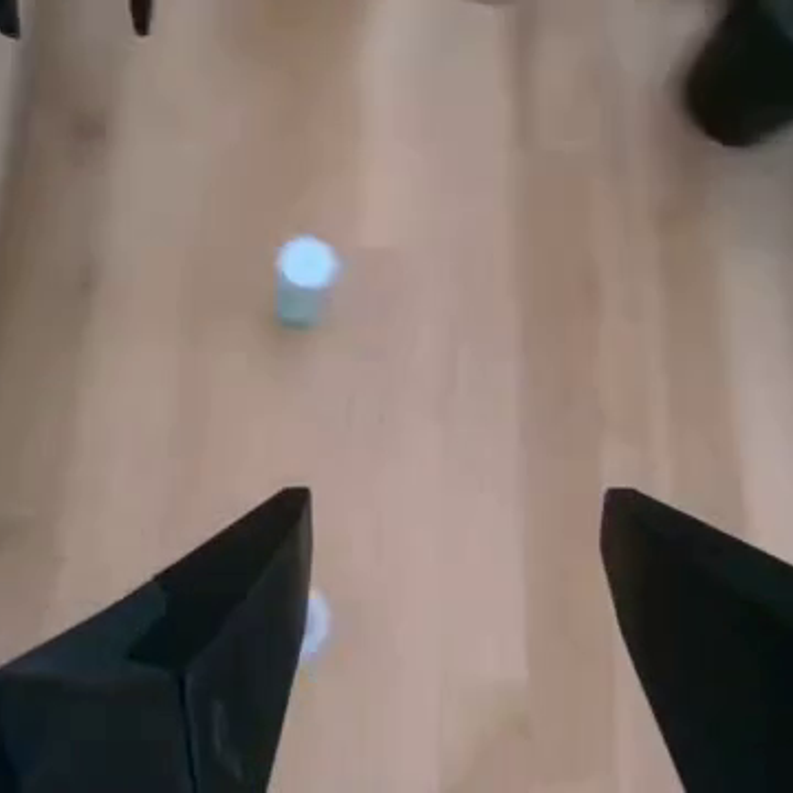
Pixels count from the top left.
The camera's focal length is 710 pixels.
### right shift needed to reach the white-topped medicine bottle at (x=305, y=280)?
No.

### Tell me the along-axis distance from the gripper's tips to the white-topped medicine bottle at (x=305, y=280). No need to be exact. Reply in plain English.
About 9 in, forward only.

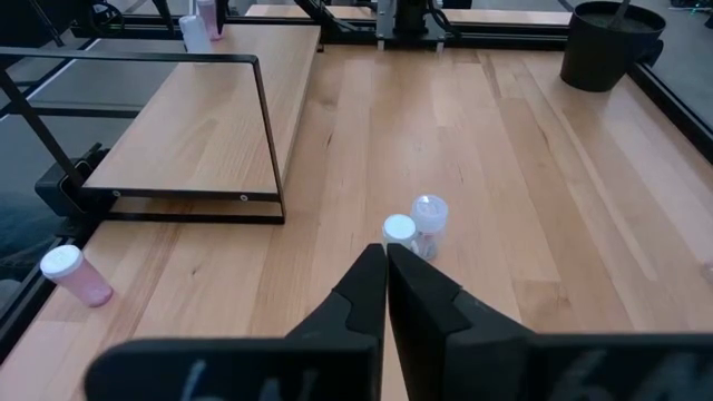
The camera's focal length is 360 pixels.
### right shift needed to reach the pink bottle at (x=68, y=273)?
No.

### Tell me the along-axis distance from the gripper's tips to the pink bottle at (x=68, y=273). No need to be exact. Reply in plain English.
About 6 in, forward only.

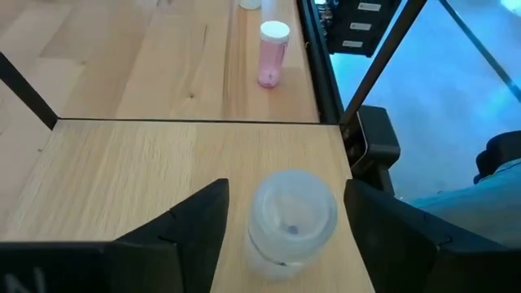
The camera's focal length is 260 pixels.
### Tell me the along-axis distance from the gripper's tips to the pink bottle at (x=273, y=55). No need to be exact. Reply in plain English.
About 7 in, forward only.

